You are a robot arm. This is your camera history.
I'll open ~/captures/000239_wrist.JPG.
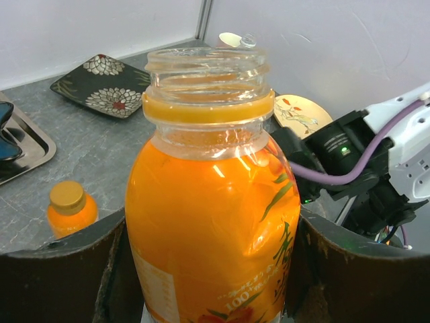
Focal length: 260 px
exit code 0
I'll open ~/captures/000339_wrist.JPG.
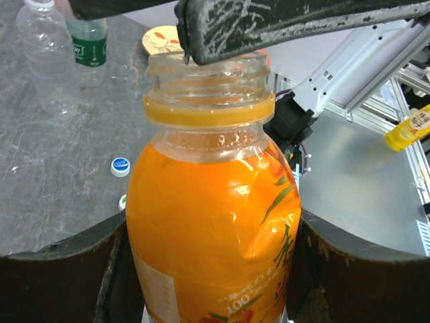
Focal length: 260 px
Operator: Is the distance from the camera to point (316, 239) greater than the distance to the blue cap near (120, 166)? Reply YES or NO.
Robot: NO.
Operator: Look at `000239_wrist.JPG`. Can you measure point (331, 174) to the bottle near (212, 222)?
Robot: 26.0 centimeters.
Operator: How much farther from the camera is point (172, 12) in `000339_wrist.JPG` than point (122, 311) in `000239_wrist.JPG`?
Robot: 63.7 centimeters.
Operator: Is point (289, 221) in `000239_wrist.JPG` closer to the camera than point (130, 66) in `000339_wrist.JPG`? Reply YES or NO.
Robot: YES.
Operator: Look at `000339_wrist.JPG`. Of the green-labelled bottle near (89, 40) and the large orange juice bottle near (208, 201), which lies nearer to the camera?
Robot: The large orange juice bottle.
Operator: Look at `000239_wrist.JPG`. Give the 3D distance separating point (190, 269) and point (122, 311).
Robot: 2.1 centimeters.
